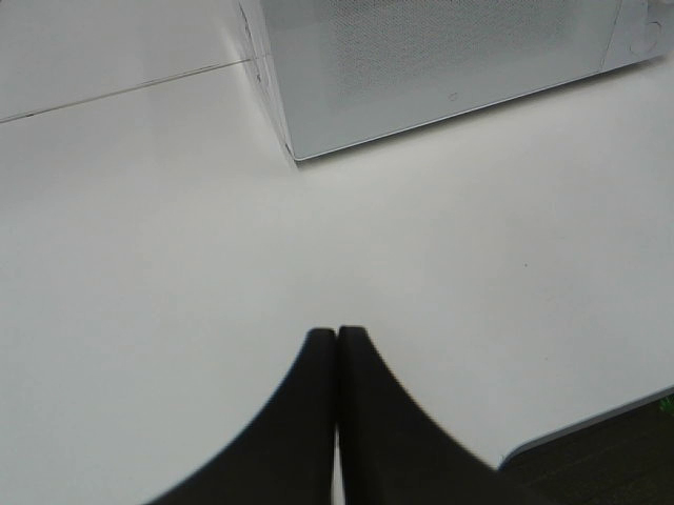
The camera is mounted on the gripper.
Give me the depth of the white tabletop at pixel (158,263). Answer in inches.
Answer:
18.5
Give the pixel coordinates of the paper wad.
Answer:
No paper wad in this image.
